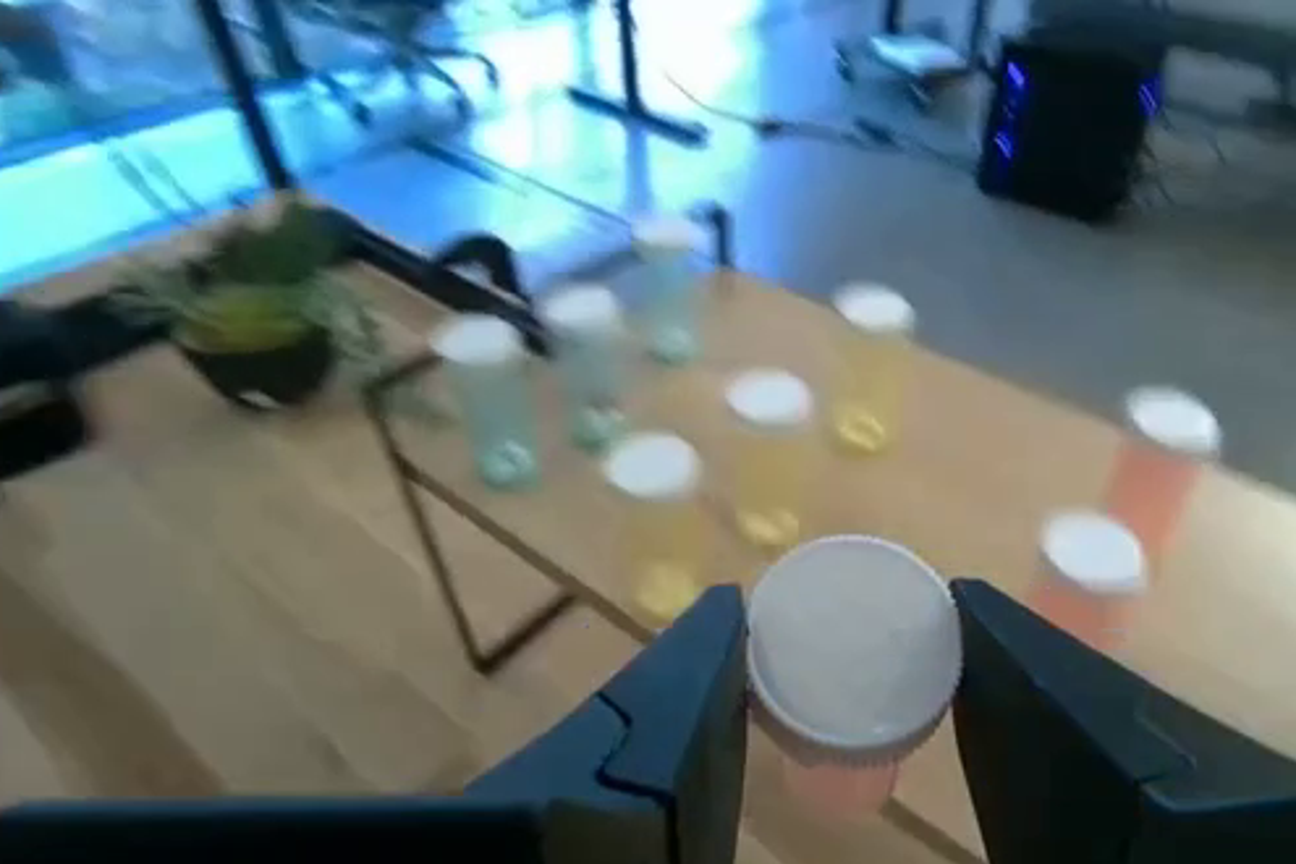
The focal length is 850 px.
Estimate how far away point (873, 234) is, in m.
2.710
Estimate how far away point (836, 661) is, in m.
0.095
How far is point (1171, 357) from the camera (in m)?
2.210
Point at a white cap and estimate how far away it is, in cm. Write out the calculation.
Pixel: (846, 645)
Endpoints: (854, 535), (854, 757)
Apparent size = 757 - 535 = 222 px
Real size ≈ 2.6 cm
Distance = focal length · real size / apparent size = 850 · 2.6 / 222 = 10.0 cm
